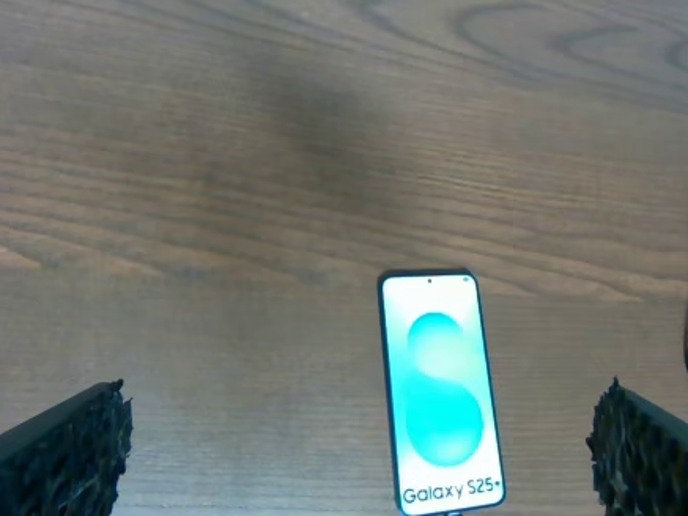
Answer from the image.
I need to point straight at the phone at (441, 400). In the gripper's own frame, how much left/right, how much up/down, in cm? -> Right: 5.2 cm, down: 18.4 cm
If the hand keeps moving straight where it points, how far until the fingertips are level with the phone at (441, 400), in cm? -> 19.2 cm
